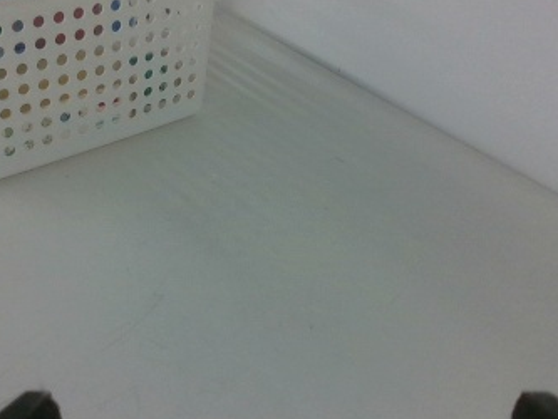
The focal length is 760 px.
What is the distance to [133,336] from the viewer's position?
0.467 meters

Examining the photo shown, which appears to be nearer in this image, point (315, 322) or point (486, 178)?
point (315, 322)

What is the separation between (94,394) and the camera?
1.406ft

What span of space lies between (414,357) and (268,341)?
9.2 cm

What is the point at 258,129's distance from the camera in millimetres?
676

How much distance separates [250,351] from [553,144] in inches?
13.19

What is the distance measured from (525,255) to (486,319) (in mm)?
81

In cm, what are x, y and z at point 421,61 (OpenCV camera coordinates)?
(13.2, -13.8, 71.8)

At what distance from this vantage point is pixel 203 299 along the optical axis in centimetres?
49.9

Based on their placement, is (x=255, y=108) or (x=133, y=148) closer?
(x=133, y=148)

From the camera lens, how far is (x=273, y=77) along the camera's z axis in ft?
2.482

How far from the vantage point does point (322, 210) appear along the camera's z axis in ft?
1.933

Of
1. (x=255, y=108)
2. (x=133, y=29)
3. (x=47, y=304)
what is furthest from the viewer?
(x=255, y=108)

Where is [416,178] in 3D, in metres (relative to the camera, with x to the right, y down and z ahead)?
(0.114, -0.026, 0.635)

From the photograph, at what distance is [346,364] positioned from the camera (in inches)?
18.33

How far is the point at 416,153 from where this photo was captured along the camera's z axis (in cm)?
66.6

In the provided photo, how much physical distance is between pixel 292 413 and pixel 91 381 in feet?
0.389

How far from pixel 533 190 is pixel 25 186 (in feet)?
1.336

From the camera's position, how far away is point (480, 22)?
655 mm

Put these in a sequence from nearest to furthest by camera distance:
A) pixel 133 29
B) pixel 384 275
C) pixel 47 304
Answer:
1. pixel 47 304
2. pixel 384 275
3. pixel 133 29

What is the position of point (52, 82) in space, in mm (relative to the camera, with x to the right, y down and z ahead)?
(-167, -93, 558)

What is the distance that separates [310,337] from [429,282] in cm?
10.5

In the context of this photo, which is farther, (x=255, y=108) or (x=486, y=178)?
(x=255, y=108)
